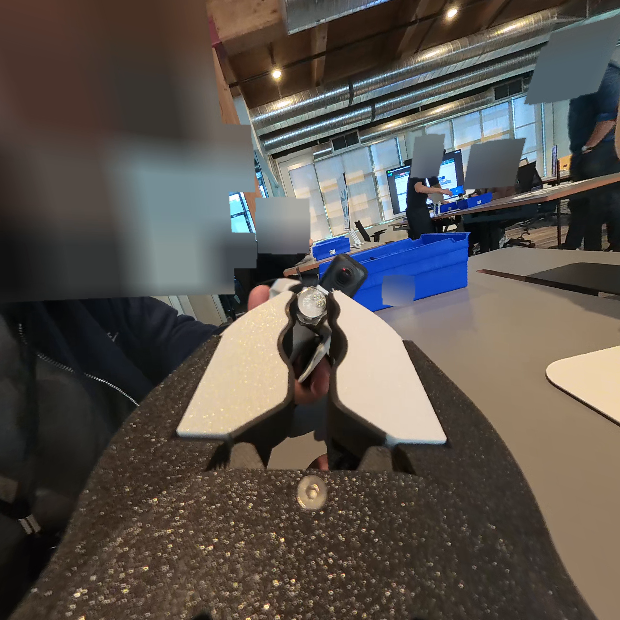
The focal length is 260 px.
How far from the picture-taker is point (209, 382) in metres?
0.076

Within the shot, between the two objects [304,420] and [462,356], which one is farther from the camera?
[462,356]

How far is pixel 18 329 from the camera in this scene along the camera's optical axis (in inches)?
9.42

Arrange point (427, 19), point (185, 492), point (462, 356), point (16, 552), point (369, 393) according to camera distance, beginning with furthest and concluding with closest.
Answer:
point (427, 19)
point (462, 356)
point (16, 552)
point (369, 393)
point (185, 492)

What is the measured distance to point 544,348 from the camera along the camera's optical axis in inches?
10.59

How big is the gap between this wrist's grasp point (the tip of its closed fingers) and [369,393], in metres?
0.078

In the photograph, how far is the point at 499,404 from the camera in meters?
0.218

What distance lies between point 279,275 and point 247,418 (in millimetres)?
1917

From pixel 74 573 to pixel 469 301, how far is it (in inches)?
20.14

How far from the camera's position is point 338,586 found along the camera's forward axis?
0.039m

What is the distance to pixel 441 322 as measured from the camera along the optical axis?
0.393 metres

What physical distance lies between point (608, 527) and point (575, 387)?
0.113 m

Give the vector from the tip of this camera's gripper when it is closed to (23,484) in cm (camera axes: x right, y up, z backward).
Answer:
(-22.6, -14.5, -6.0)

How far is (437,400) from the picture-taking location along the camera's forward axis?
0.074 m

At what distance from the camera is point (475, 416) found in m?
0.070

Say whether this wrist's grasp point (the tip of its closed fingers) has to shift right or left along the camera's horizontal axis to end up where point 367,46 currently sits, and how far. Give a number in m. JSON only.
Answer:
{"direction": "right", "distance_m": 0.808}

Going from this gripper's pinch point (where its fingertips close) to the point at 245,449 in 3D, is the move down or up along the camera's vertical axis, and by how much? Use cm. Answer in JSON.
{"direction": "down", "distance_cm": 4.0}

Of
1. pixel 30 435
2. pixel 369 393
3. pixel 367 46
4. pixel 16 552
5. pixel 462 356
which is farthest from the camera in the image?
pixel 367 46

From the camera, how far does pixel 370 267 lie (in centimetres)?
47.7

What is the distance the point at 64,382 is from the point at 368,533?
0.332 metres

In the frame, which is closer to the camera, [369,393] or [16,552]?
[369,393]

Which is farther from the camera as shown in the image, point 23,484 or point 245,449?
point 23,484

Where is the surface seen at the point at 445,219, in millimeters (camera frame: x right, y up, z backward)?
(1680, 1121, -3218)

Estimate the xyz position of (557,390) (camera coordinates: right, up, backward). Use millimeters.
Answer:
(205, -67, -215)

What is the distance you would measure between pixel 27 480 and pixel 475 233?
12.192 ft

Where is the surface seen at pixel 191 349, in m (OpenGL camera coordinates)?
(-0.179, -0.059, -0.392)

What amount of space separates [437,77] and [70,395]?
20.228 ft
